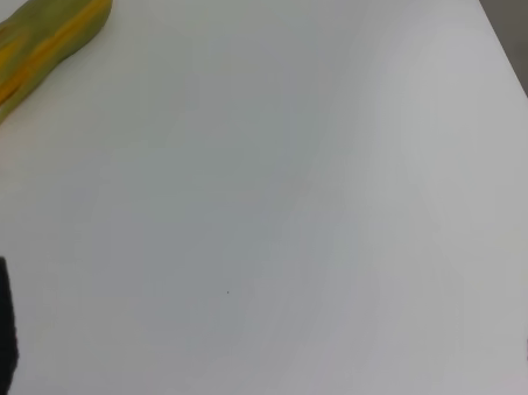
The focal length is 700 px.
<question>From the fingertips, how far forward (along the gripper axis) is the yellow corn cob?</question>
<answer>In the pointing direction, the distance still to close between the jaws and the yellow corn cob is 36cm.</answer>
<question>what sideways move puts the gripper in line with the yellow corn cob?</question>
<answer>The lateral shift required before the jaws line up with the yellow corn cob is 18cm left.</answer>
